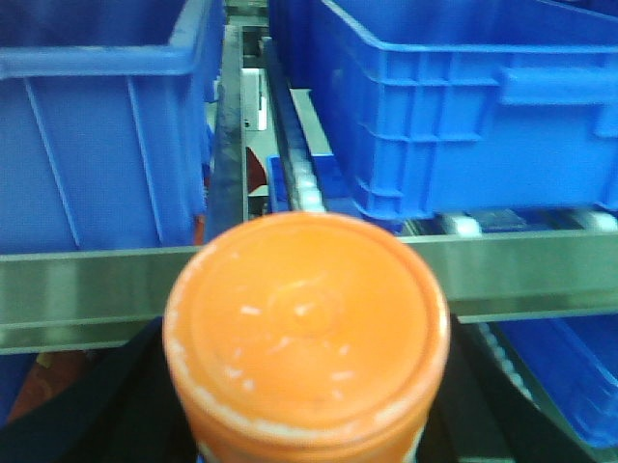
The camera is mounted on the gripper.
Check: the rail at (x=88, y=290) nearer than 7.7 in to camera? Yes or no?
No

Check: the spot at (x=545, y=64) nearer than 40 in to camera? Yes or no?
Yes

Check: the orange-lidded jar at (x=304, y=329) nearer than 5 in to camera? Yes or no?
Yes

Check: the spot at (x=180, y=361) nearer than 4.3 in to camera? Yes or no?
Yes

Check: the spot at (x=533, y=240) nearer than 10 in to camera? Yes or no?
No

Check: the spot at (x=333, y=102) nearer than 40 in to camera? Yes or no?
Yes

